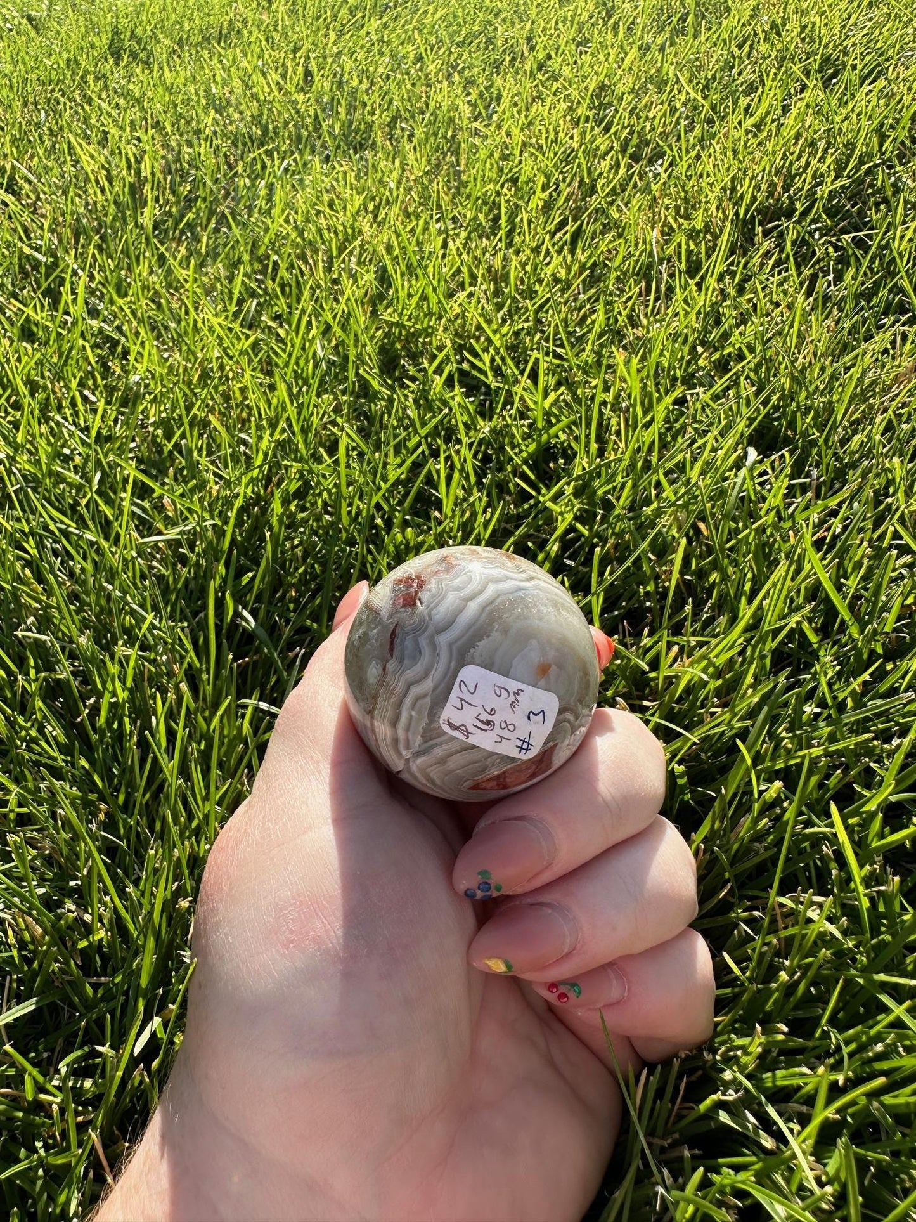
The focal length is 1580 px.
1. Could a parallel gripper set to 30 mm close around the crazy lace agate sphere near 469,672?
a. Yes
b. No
b.
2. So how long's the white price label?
20 mm.
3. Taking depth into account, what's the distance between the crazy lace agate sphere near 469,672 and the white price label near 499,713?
9 mm.
